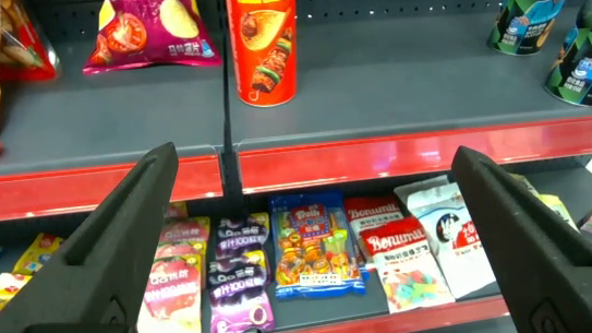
Question: depth of the spot at pixel [195, 239]
Answer: ~27.7 inches

Question: the spot at pixel [155, 162] further from lens than the spot at pixel [127, 309]
Answer: yep

Question: The spot at pixel [432, 140] — depth?
Answer: ~13.4 inches

